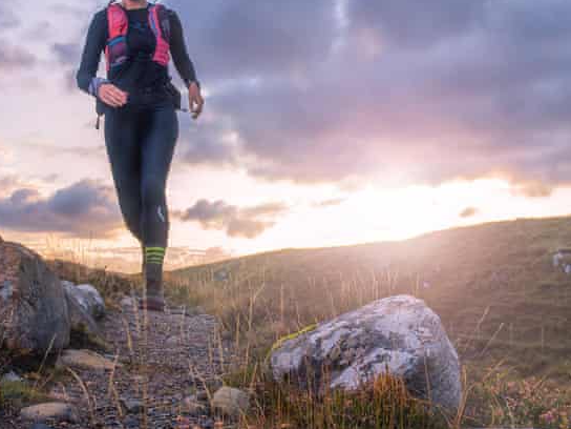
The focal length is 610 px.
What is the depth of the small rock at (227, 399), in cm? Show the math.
Opposite edges: (209, 401), (250, 401)
True size ≈ 34.3 cm
Apparent size = 250 − 209 = 41 px
Distance = focal length × true size / apparent size = 610 × 34.3 / 41 = 510.3 cm
